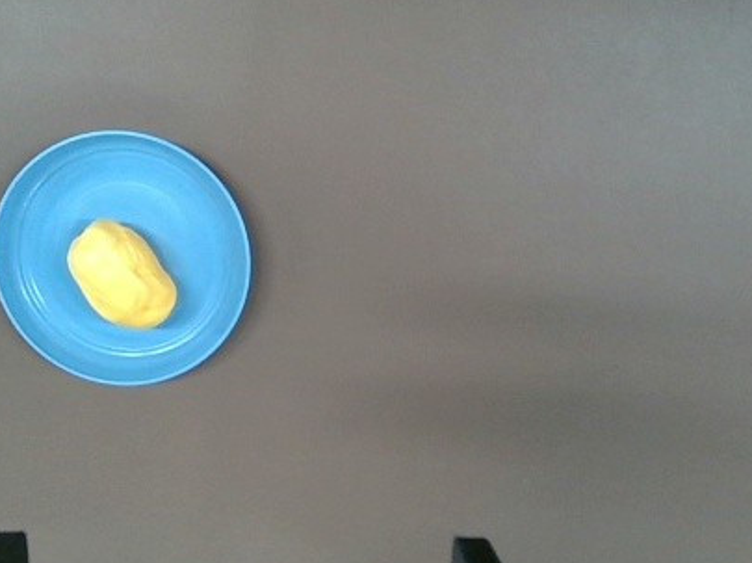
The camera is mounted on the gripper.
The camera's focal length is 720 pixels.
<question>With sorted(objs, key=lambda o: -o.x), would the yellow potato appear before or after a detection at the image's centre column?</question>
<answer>after</answer>
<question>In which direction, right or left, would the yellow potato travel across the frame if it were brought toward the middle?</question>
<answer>right</answer>
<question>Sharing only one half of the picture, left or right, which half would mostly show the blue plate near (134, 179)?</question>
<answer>left</answer>
